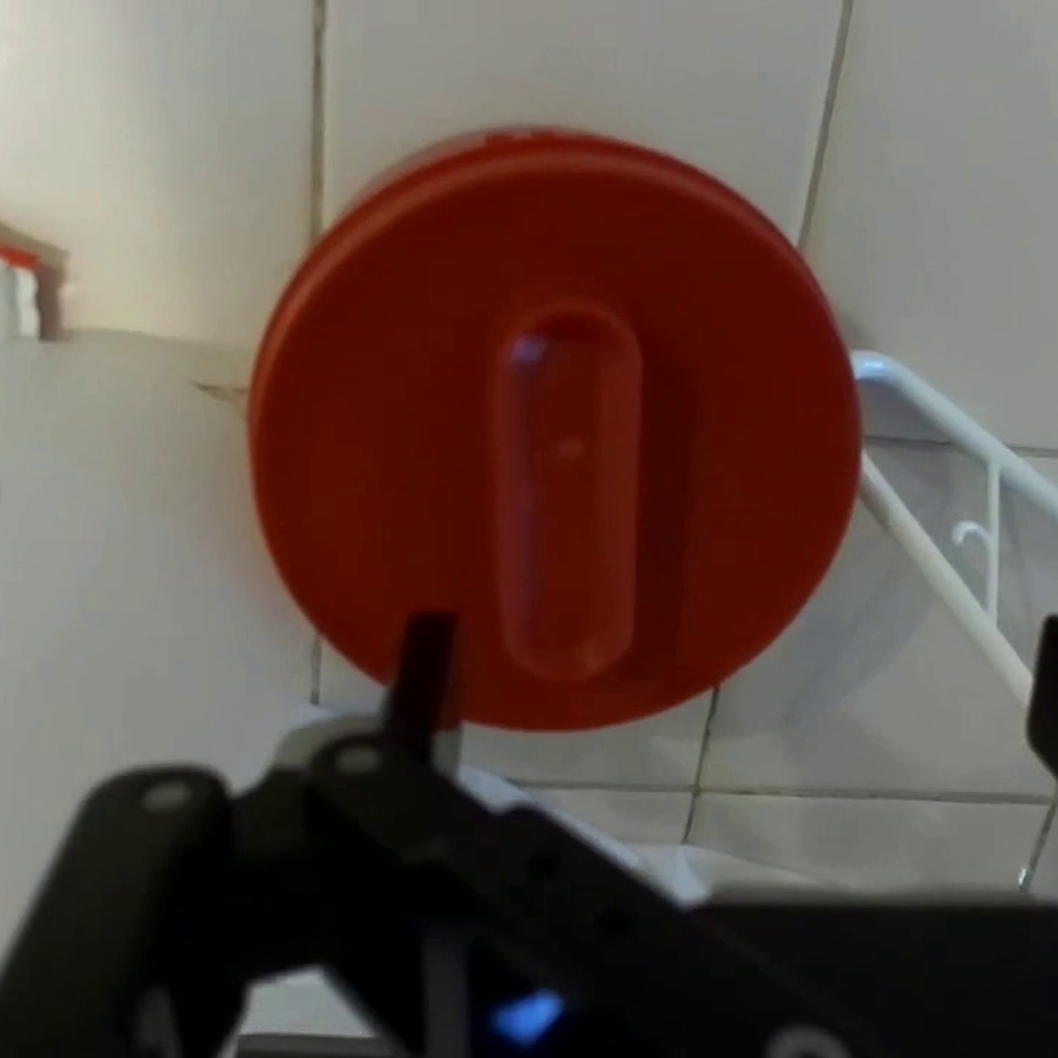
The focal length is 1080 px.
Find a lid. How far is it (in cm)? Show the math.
Position in the image: (556, 413)
Edge pixels: (278, 307), (831, 557)
Span in pixels = √((831 - 278)² + (557 - 307)²) = 607 px
Actual span ≈ 11.6 cm
Distance = focal length · actual span / span in pixels = 1080 · 11.6 / 607 = 20.6 cm
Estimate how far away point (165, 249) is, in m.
0.243
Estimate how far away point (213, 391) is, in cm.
25.1
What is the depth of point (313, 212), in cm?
24.1
